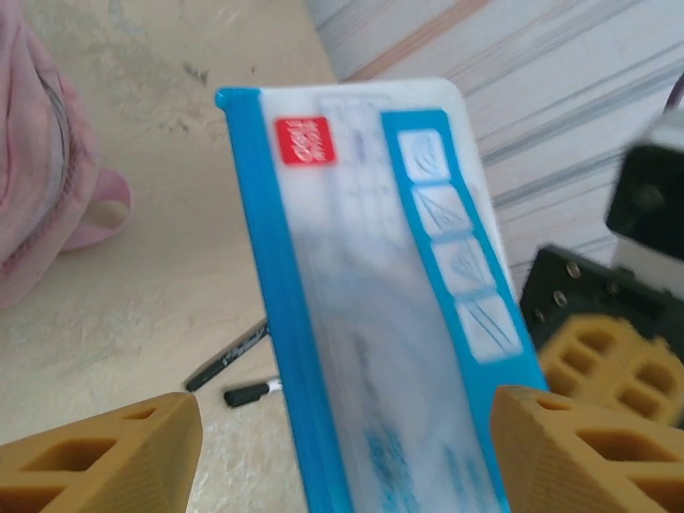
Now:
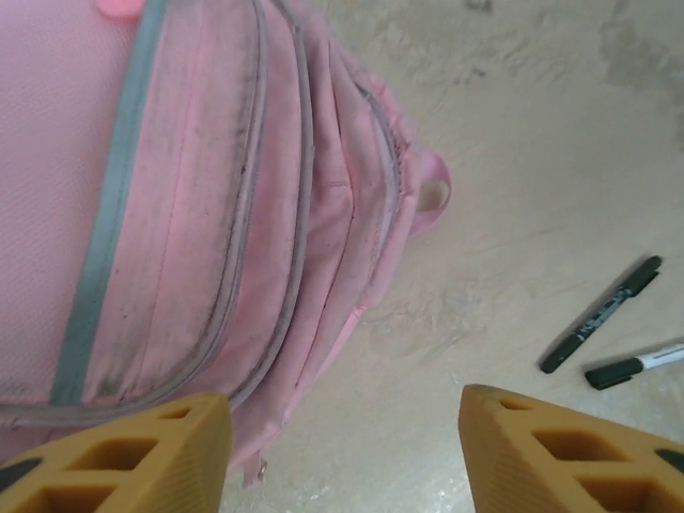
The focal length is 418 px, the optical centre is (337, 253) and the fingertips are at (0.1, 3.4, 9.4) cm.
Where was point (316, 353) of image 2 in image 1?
out of view
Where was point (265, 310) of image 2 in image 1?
out of view
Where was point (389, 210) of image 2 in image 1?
[46, 203]
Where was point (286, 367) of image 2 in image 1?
out of view
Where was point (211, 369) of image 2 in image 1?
out of view
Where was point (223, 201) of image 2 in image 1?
out of view
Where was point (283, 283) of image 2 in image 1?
out of view
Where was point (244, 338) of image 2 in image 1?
out of view
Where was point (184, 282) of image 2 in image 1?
out of view
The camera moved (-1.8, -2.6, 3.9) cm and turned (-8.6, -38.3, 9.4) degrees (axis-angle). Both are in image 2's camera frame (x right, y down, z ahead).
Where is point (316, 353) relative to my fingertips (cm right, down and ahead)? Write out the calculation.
Same point in image 1: out of view, so can't triangulate
Estimated depth ≈ 18.6 cm
Right of the camera = (x − centre x) × depth ÷ focal length = (316 − 337) × 18.6 ÷ 418 = -0.9 cm
Down from the camera = (y − centre y) × depth ÷ focal length = (353 − 253) × 18.6 ÷ 418 = 4.4 cm
From the fingertips = (right, down, depth) − fingertips = (-0.9, 4.4, 18.6) − (0.1, 3.4, 9.4) = (-1.0, 1.0, 9.2) cm
Between the fingers? no
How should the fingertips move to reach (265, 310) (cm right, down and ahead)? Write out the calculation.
Same point in image 1: out of view, so can't triangulate
Estimated depth ≈ 18.2 cm
Right of the camera = (x − centre x) × depth ÷ focal length = (265 − 337) × 18.2 ÷ 418 = -3.1 cm
Down from the camera = (y − centre y) × depth ÷ focal length = (310 − 253) × 18.2 ÷ 418 = 2.5 cm
From the fingertips = (right, down, depth) − fingertips = (-3.1, 2.5, 18.2) − (0.1, 3.4, 9.4) = (-3.2, -0.9, 8.8) cm
Between the fingers? no
